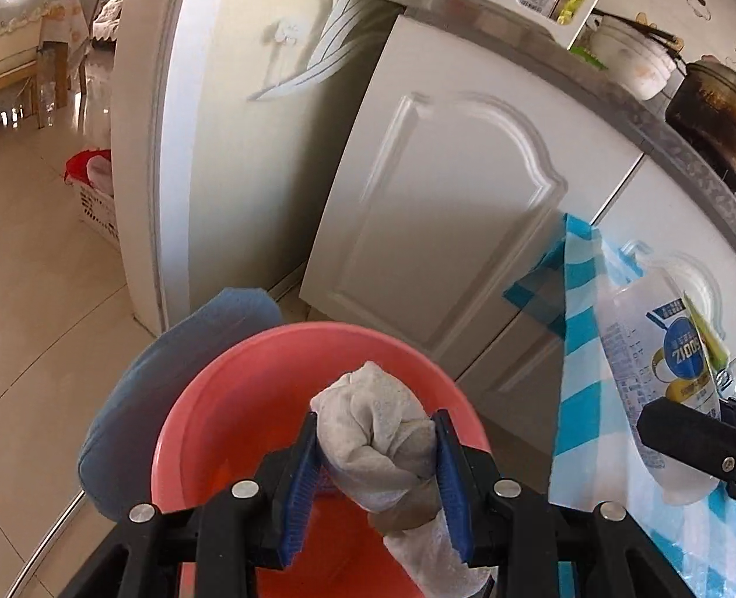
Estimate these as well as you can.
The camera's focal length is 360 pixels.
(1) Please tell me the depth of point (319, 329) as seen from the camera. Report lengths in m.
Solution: That's 0.255 meters.
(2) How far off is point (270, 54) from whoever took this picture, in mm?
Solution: 390 millimeters from the camera.
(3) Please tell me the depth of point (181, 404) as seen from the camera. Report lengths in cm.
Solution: 17.9 centimeters.
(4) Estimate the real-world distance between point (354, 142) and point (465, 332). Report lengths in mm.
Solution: Just about 400 millimeters.
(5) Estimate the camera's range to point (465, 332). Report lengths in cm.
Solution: 66.3 centimeters, roughly.
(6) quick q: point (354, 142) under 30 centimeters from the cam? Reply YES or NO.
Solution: NO.
